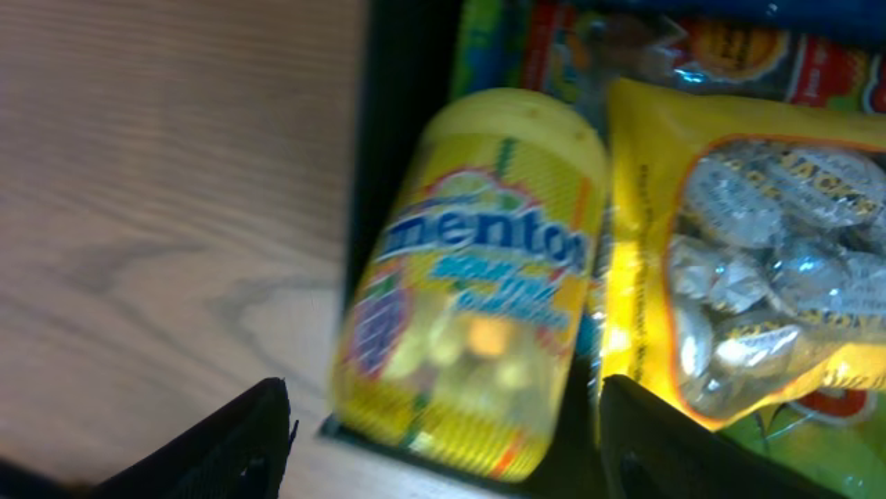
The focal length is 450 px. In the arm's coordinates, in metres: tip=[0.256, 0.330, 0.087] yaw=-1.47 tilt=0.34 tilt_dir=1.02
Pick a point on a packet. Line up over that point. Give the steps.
Packet: pixel (745, 307)
Where the gripper would land: (437, 412)
Offset right in the image ~ 0.068 m
Offset up in the image ~ 0.016 m
Image right, in the arm's axes = (cos(yaw), sin(yaw)) = (cos(-1.47), sin(-1.47)) = (0.101, -0.995)
Image up, in the arm's axes = (-sin(yaw), cos(yaw)) = (0.995, 0.101)
Move = offset right * image right + offset up * image up = 0.068 * (0.101, -0.995) + 0.016 * (0.995, 0.101) = (0.023, -0.066) m
New position = tip + move = (0.256, 0.330) + (0.023, -0.066) = (0.279, 0.264) m
Length of the move = sqrt(0.023**2 + (-0.066)**2) = 0.070 m
Lined up to begin with (within 0.02 m)? 0.070 >= 0.02, so no
